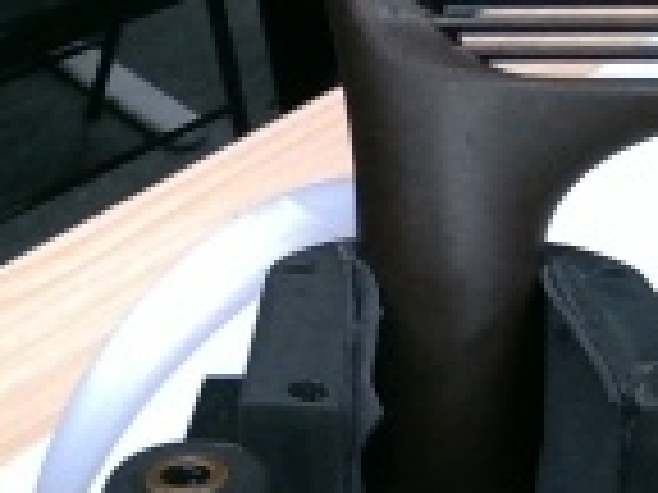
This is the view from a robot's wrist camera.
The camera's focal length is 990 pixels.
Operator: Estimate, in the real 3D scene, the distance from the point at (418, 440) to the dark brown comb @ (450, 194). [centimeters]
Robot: 2.5
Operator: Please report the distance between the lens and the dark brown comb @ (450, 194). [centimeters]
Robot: 9.9
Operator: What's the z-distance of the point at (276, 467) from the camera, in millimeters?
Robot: 78
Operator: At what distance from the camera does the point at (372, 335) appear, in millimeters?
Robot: 95
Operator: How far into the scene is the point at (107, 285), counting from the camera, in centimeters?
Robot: 36.1
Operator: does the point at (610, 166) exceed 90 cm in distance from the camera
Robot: no
